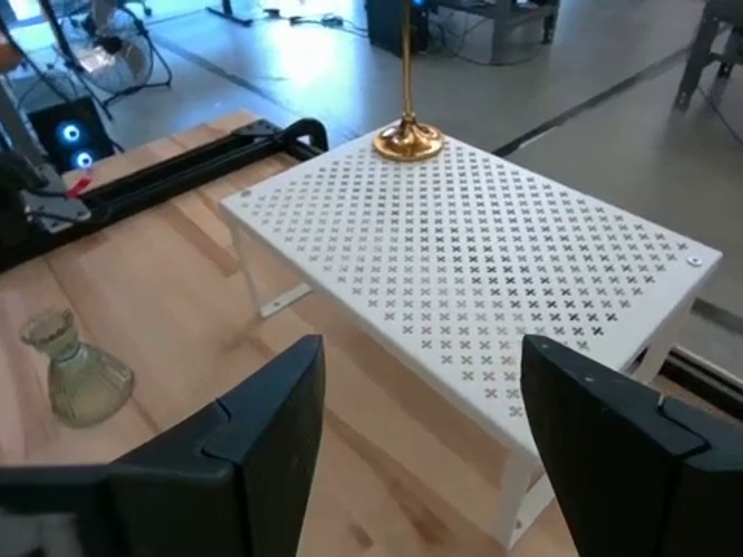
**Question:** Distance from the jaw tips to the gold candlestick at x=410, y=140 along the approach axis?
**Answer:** approximately 38.0 cm

